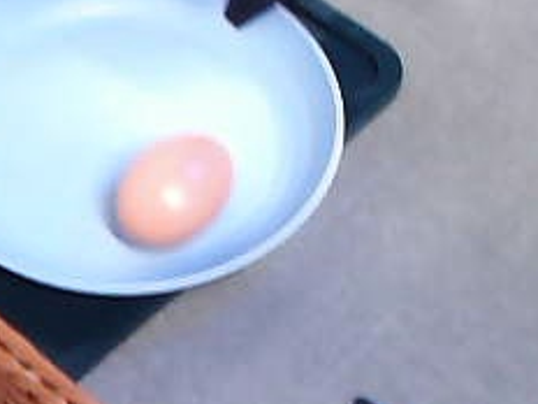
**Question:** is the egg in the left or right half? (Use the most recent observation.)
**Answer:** left

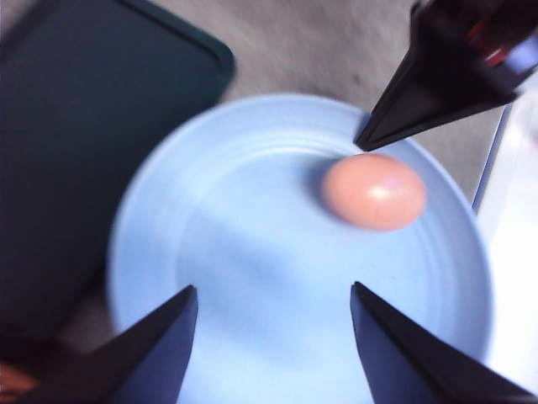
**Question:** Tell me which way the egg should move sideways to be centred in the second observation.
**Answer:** left

